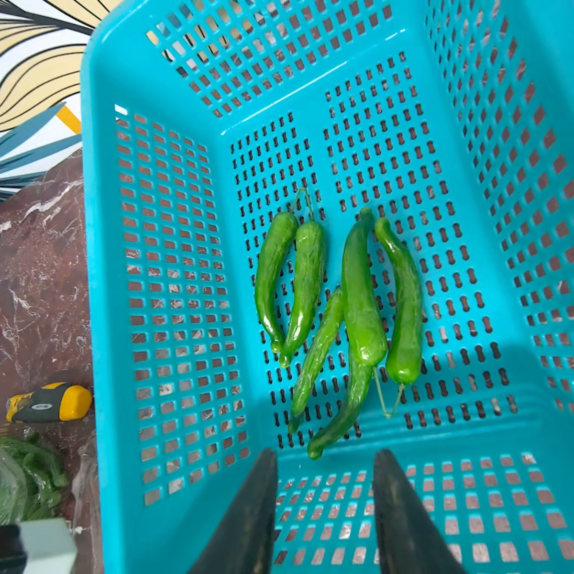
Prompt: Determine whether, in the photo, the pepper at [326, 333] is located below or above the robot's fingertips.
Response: Above.

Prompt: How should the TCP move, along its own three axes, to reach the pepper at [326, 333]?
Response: Right by 0.1 centimetres, down by 3.9 centimetres and forward by 11.9 centimetres.

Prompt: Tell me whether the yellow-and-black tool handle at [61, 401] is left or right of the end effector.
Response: Left.

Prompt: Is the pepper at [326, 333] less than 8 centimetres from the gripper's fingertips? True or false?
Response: False.

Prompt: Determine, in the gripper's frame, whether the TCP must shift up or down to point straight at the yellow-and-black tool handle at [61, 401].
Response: Down.

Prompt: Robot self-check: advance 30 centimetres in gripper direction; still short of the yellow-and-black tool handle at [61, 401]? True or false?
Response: False.

